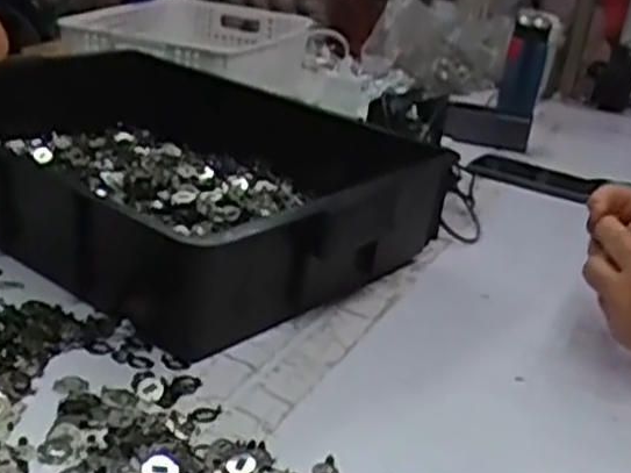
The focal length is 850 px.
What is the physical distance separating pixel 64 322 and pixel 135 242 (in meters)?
0.09

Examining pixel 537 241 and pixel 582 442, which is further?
pixel 537 241

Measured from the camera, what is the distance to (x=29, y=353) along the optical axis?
1.909 feet

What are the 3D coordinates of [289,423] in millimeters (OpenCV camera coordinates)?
(-17, 123, 559)

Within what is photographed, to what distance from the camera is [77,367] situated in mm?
587

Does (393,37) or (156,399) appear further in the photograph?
(393,37)

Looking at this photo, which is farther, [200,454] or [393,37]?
[393,37]

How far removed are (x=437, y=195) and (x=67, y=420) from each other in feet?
1.42

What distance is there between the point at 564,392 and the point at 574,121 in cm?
125.5

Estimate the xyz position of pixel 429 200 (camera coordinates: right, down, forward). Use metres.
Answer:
(0.106, -0.034, 0.799)

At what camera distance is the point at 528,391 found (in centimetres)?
63.5

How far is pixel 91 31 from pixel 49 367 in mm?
633

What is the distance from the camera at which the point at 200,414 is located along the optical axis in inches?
21.93

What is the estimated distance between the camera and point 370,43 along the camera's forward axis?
153.8cm

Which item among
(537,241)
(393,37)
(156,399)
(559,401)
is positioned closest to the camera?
(156,399)

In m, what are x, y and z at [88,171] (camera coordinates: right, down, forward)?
(-0.219, -0.063, 0.814)

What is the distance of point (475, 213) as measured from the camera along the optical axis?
0.98 meters

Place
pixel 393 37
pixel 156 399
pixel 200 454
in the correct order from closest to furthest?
1. pixel 200 454
2. pixel 156 399
3. pixel 393 37

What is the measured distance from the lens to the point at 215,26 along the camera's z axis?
1.40m

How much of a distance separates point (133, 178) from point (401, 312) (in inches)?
10.96

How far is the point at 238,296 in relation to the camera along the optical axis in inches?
24.35

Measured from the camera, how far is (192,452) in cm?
51.4

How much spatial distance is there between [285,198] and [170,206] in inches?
4.30
